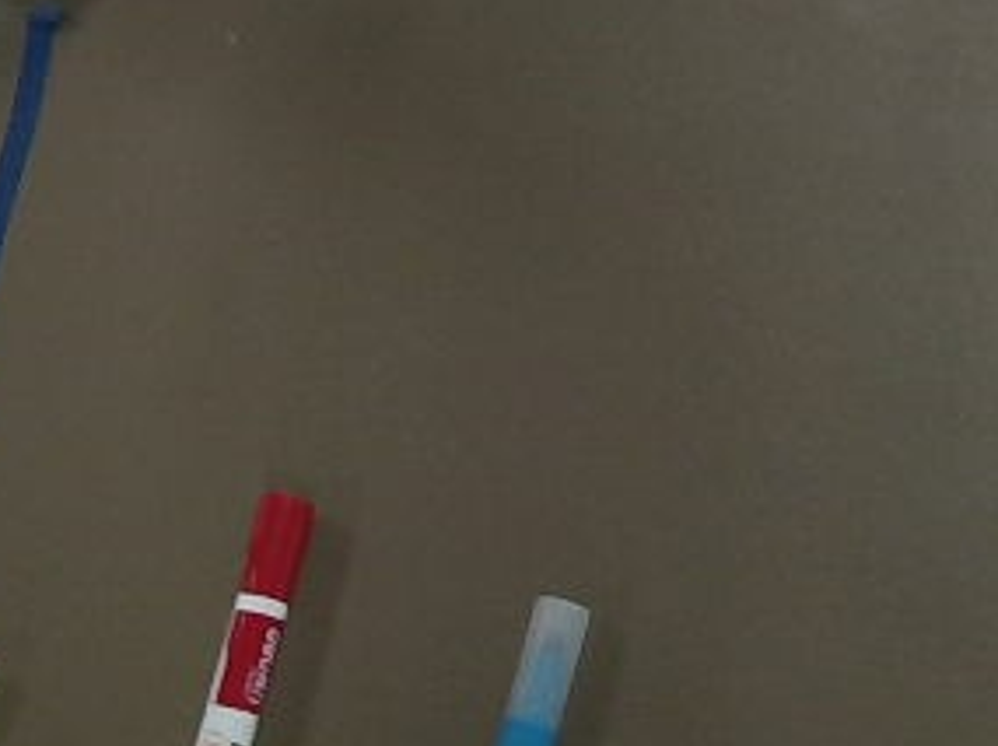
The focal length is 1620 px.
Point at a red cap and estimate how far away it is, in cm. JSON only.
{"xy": [281, 520], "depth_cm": 47.0}
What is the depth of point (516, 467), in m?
0.475
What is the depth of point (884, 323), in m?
0.471
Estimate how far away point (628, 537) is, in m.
0.464
